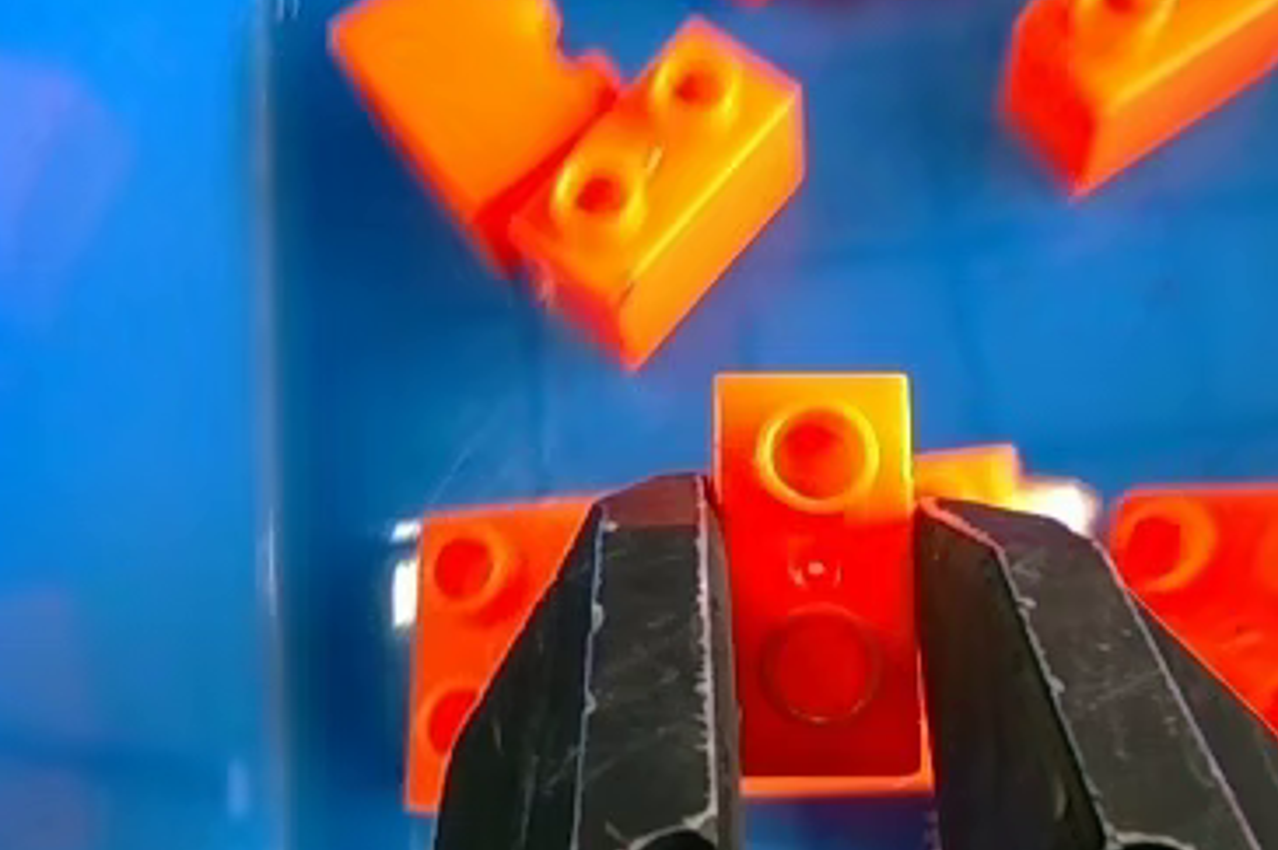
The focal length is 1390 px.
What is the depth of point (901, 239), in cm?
16.7
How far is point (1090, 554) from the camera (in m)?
0.097
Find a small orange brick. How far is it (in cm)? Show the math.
Pixel: (817, 578)
Endpoints: (811, 376), (827, 792)
Size in pixels = sqrt((827 - 811)^2 + (792 - 376)^2) = 416 px
Real size: about 3.6 cm
Distance = focal length * real size / size in pixels = 1390 * 3.6 / 416 = 12.0 cm
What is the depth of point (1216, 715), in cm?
7.4
